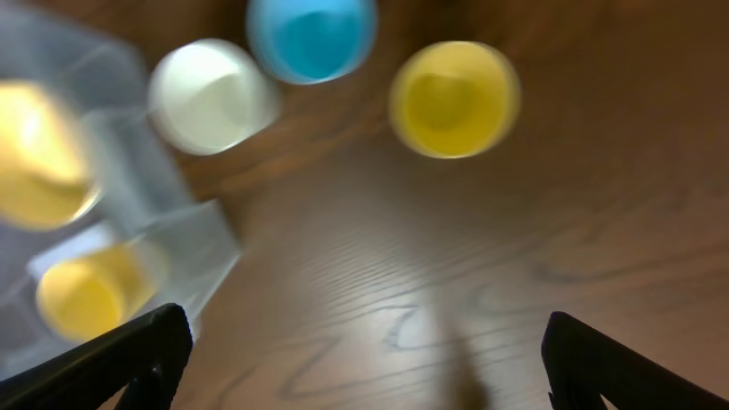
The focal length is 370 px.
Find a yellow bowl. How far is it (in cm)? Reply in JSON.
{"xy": [453, 95], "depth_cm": 29.1}
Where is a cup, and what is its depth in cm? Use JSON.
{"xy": [213, 98], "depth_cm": 28.7}
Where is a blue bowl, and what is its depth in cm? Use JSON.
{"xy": [310, 34], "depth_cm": 27.7}
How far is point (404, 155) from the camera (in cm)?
34.3
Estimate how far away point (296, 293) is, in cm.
39.1
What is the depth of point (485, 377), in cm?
39.2
